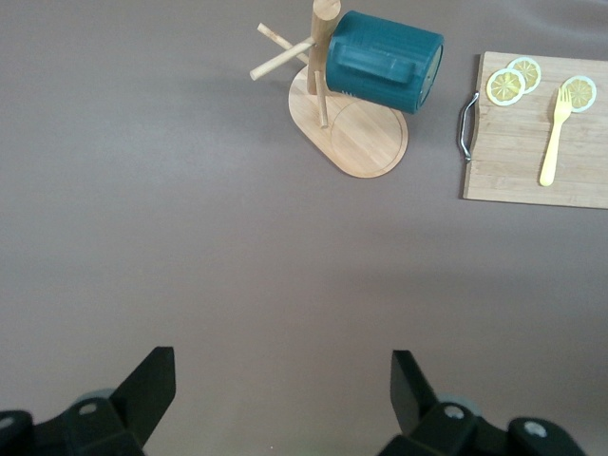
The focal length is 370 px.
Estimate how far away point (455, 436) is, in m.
0.10
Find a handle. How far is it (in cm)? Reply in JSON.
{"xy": [547, 175], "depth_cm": 61.6}
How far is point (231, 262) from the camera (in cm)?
64.3
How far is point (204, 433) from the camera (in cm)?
68.5
